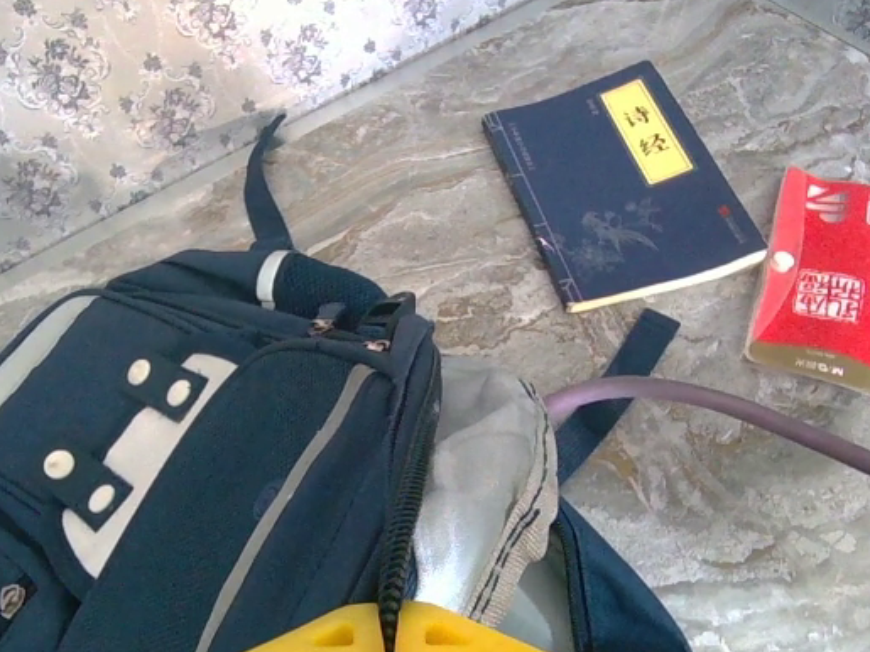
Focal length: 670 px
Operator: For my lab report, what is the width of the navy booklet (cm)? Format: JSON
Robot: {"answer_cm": 13.1}
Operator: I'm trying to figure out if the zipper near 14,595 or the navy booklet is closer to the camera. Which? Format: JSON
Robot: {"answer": "zipper"}
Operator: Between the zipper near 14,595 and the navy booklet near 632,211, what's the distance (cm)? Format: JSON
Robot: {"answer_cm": 43.0}
